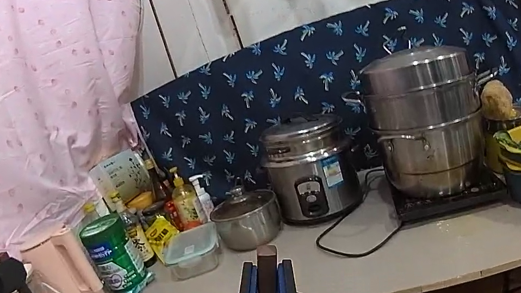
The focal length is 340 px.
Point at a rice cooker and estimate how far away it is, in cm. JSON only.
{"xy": [306, 152], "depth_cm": 83.4}
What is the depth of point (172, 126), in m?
1.207
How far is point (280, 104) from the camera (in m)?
1.076
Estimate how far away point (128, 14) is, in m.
1.065
